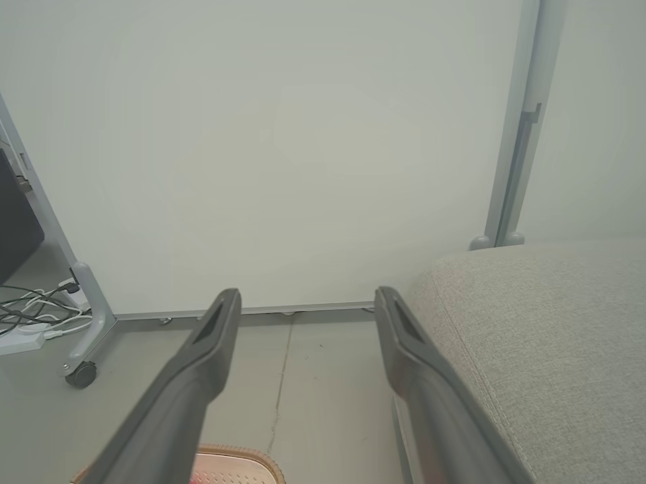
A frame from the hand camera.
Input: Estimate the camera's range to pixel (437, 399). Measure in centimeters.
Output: 6.8 cm
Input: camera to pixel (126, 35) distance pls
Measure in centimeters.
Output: 57.4 cm
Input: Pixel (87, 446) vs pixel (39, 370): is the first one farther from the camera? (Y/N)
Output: N
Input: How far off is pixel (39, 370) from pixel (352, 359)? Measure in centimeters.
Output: 81.4 cm
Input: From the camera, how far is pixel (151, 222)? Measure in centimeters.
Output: 73.0 cm
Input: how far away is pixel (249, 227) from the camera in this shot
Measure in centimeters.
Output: 74.1 cm
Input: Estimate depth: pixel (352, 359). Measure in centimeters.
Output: 76.7 cm
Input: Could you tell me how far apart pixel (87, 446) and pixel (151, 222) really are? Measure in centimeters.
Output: 47.9 cm
